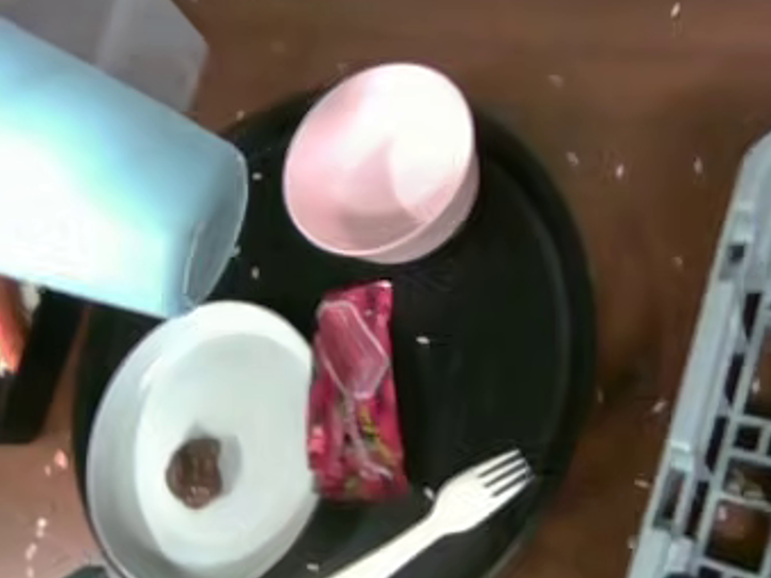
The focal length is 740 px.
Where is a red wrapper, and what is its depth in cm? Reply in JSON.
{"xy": [358, 456], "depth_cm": 40.6}
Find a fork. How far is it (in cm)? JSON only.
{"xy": [487, 483], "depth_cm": 38.6}
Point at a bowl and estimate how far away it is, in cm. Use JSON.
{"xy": [383, 149], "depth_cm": 48.1}
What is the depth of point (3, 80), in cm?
21.0
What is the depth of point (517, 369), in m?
0.404
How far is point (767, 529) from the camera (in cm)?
32.5
